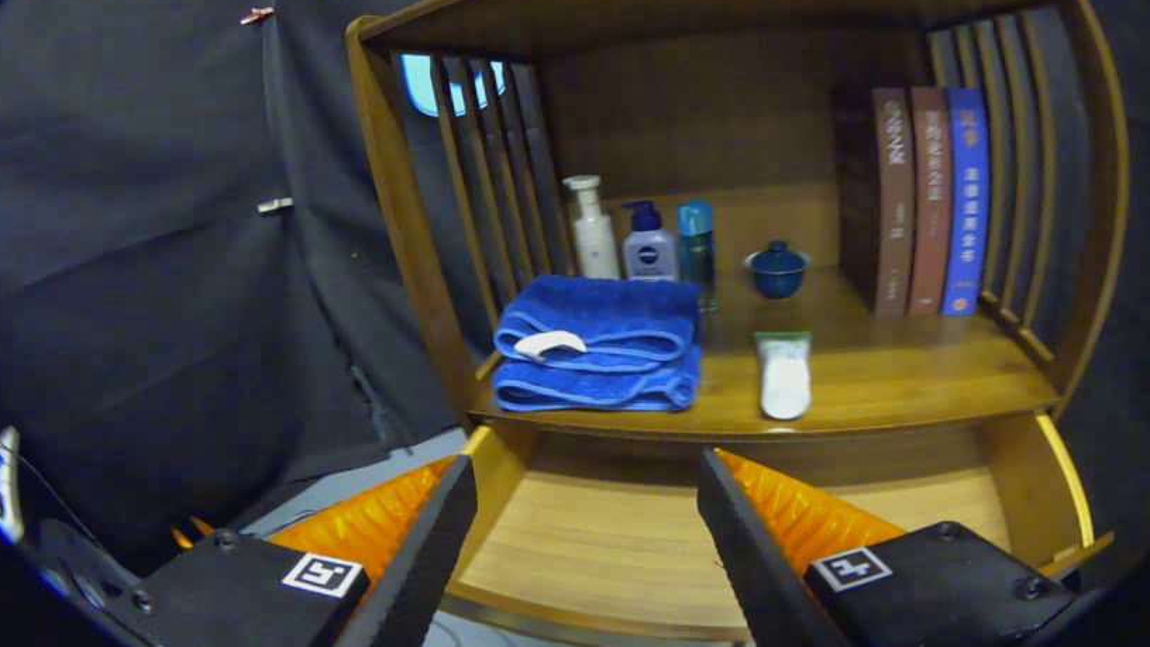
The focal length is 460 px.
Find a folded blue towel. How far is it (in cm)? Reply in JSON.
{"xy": [598, 346], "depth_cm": 38.8}
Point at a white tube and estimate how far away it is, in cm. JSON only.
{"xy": [785, 377], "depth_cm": 34.6}
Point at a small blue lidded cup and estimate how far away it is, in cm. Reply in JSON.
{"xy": [777, 269], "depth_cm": 47.6}
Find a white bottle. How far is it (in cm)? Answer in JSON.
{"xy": [594, 229], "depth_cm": 52.4}
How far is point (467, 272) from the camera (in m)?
1.094
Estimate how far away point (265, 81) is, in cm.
94.6
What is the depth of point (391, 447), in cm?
123.2
